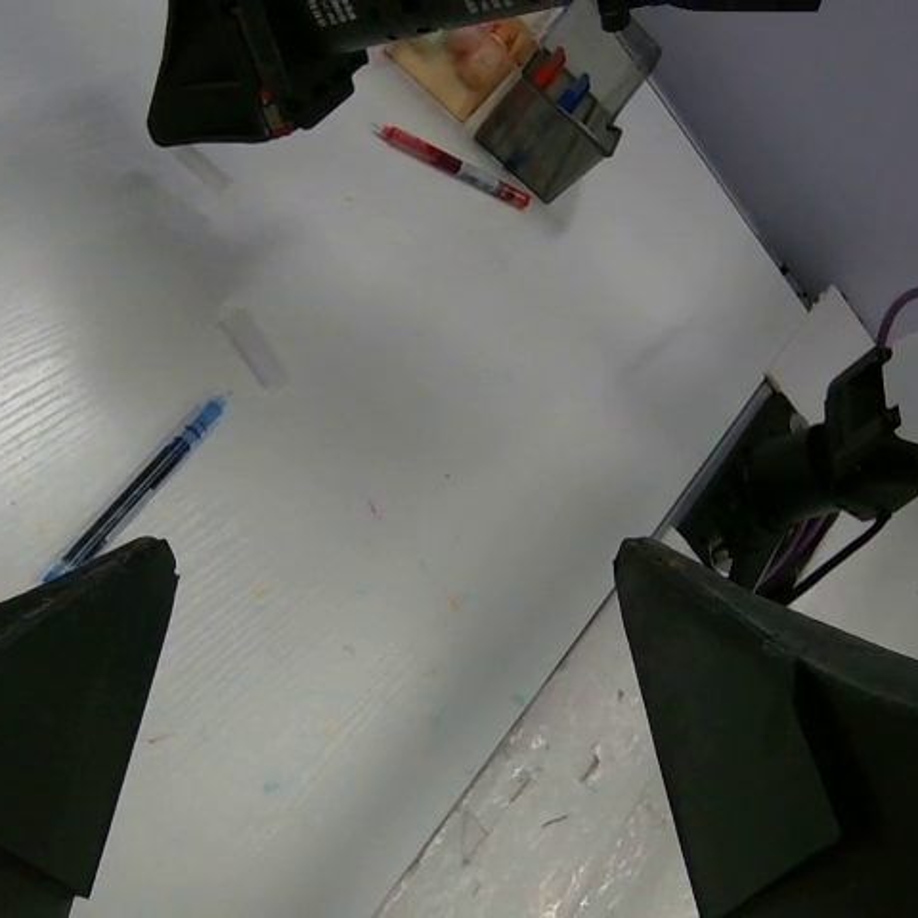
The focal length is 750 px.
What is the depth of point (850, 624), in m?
0.57
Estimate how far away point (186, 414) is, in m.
0.35
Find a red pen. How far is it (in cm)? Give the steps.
Position in the image: (398, 138)
Endpoints: (378, 128), (528, 204)
Span in pixels = sqrt((528 - 378)^2 + (204 - 128)^2) = 168 px
Physical span: about 11.7 cm
Distance = focal length * physical span / span in pixels = 750 * 11.7 / 168 = 52.2 cm
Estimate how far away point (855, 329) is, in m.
0.72
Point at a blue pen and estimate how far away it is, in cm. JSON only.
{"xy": [173, 454], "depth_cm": 34.0}
